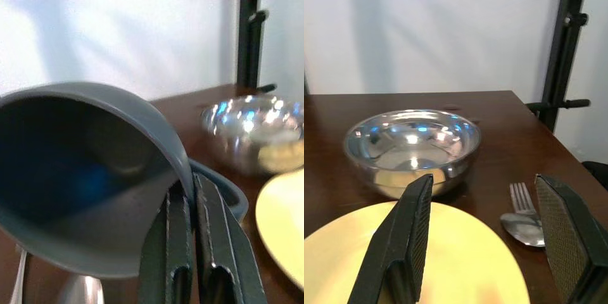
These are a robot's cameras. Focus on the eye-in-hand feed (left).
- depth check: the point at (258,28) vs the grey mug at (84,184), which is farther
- The point at (258,28)
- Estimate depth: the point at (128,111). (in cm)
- 8 cm
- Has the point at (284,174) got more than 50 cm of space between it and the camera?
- No
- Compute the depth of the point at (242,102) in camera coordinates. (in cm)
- 39 cm
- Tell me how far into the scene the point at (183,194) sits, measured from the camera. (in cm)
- 8 cm
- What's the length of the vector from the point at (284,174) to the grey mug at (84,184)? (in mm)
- 243 mm
